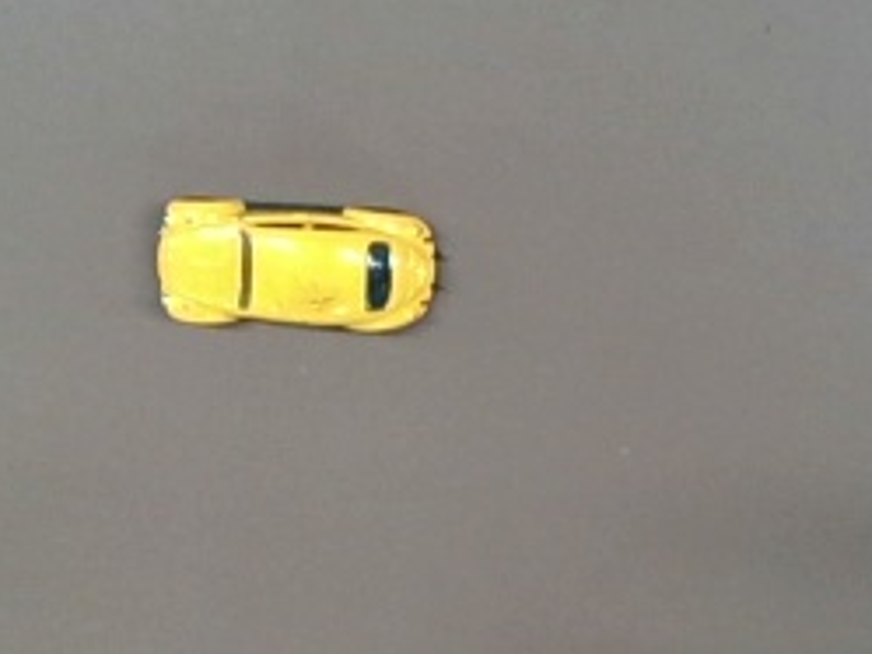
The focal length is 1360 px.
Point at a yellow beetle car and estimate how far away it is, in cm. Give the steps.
Pixel: (334, 267)
Opposite edges: (158, 258), (434, 270)
Apparent size = √((434 - 158)² + (270 - 258)²) = 276 px
True size ≈ 10.5 cm
Distance = focal length · true size / apparent size = 1360 · 10.5 / 276 = 51.7 cm
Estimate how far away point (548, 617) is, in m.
0.563
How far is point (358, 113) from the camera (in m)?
0.524
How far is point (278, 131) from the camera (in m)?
0.528
